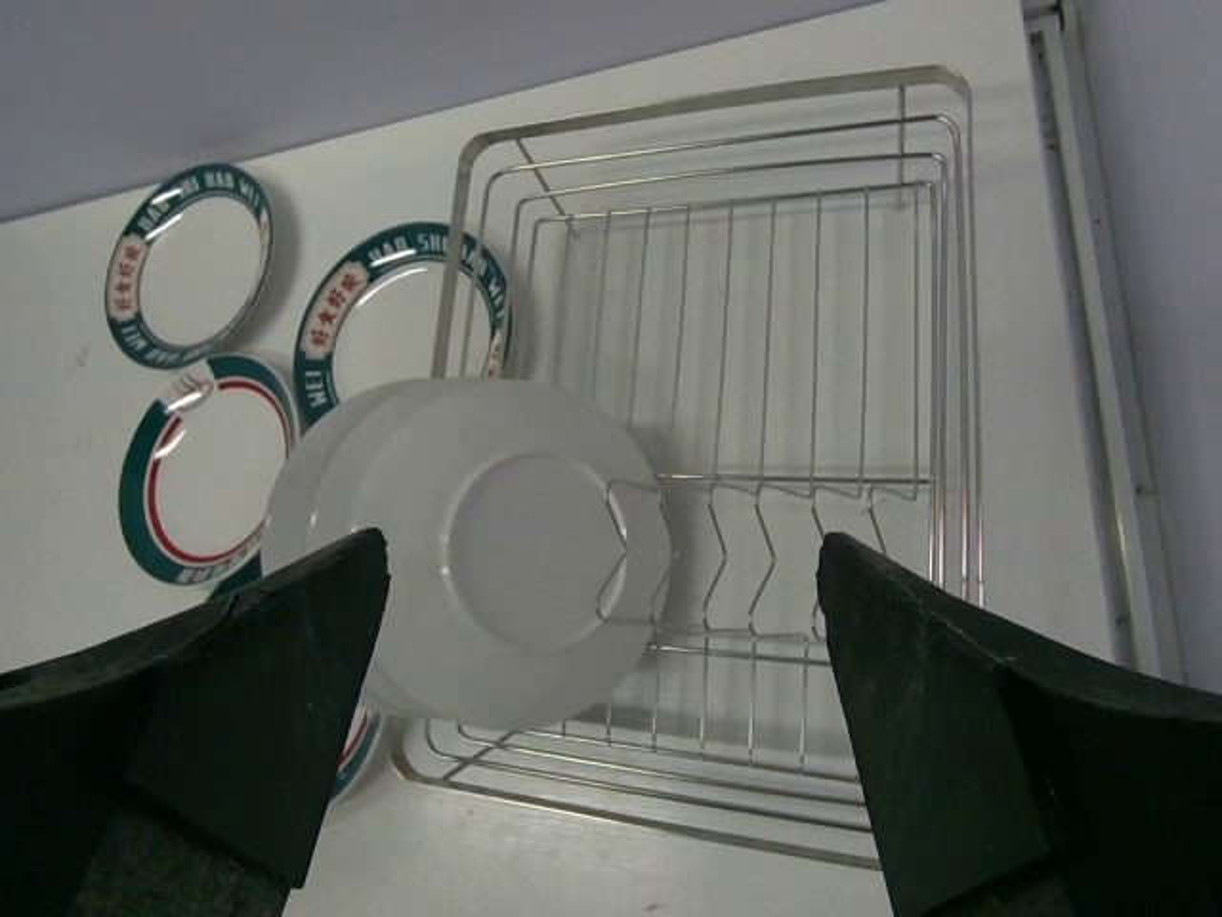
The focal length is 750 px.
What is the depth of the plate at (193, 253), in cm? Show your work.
Real size ≈ 19.8 cm
Edge pixels: (144, 363), (234, 167)
Apparent size = √((234 - 144)² + (363 - 167)²) = 216 px
Distance from the camera = focal length × real size / apparent size = 750 × 19.8 / 216 = 68.8 cm
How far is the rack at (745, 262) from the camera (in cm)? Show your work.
Real size ≈ 48.8 cm
Edge pixels: (672, 829), (748, 88)
Apparent size = √((748 - 672)² + (829 - 88)²) = 745 px
Distance from the camera = focal length × real size / apparent size = 750 × 48.8 / 745 = 49.1 cm
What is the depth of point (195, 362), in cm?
66.0
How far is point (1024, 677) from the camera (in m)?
0.08
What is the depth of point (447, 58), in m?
0.58
